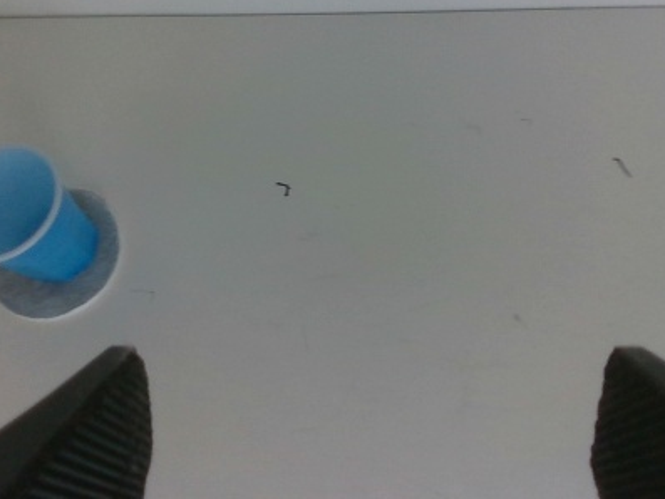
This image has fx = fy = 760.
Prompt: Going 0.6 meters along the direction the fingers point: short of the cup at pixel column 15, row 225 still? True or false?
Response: false

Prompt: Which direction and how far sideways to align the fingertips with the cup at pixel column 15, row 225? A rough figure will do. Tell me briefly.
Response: Around 0.19 meters to the left.

